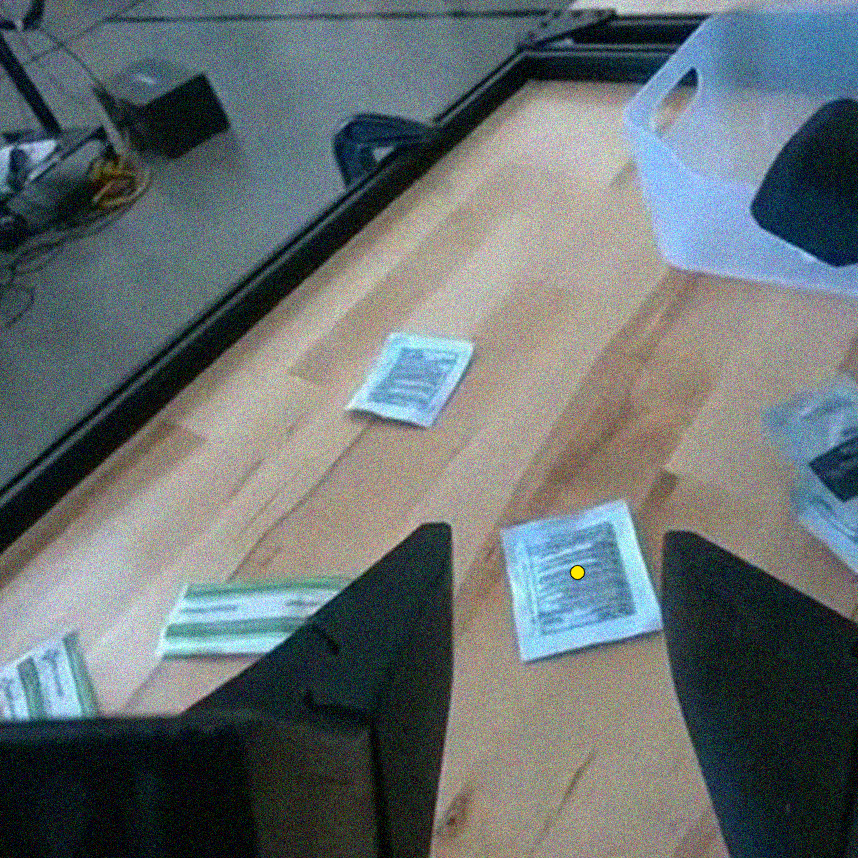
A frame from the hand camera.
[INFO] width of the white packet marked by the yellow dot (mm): 52
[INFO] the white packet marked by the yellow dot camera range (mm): 298
